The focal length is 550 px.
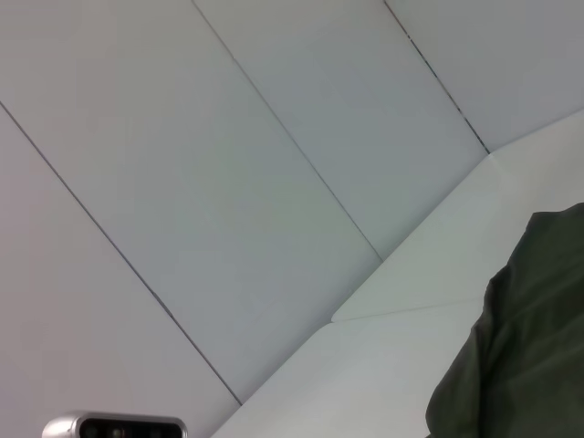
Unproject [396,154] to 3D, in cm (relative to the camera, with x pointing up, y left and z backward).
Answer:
(13.7, -20.3, -113.2)

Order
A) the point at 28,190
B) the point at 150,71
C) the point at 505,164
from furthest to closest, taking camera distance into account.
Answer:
the point at 505,164, the point at 150,71, the point at 28,190

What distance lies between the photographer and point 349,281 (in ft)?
3.387

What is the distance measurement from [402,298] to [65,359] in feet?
1.629

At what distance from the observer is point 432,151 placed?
1.172 metres

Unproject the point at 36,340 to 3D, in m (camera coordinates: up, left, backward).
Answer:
(-0.170, 0.370, -0.794)

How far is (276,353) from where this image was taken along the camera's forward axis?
37.23 inches

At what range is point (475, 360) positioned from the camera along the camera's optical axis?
47.9 cm

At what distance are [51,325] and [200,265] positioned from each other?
23.6 centimetres

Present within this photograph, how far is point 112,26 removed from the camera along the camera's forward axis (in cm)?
92.2

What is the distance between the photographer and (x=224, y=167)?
0.967 m

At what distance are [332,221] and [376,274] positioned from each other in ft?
0.421

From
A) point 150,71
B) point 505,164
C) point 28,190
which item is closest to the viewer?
point 28,190

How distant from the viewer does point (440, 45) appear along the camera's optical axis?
3.761ft

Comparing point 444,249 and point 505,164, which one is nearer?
point 444,249

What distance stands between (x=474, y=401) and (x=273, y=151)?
26.10 inches

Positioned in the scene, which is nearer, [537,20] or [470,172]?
[537,20]

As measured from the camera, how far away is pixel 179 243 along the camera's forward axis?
0.909 m

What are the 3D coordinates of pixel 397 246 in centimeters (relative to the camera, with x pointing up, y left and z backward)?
(-5.0, -19.8, -109.1)

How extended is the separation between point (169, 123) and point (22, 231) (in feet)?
0.937

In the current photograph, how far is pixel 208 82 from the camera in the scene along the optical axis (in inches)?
38.61

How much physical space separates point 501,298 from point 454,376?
0.495 feet

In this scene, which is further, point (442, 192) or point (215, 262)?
point (442, 192)
